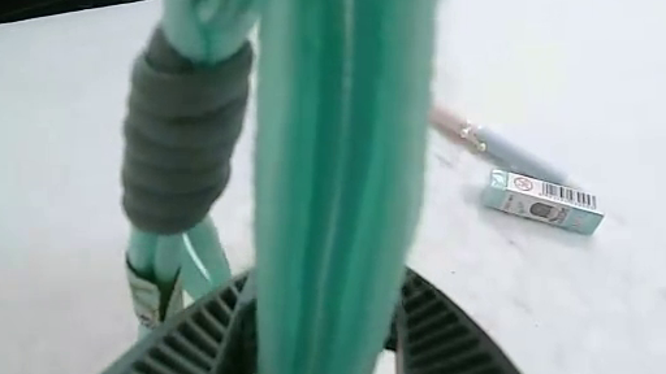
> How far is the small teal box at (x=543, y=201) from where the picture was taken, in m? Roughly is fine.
0.32 m
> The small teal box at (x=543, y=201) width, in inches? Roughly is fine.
1 in
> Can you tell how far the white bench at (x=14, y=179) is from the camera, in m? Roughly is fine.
0.32 m
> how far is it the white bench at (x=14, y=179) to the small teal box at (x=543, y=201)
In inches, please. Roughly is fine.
11 in
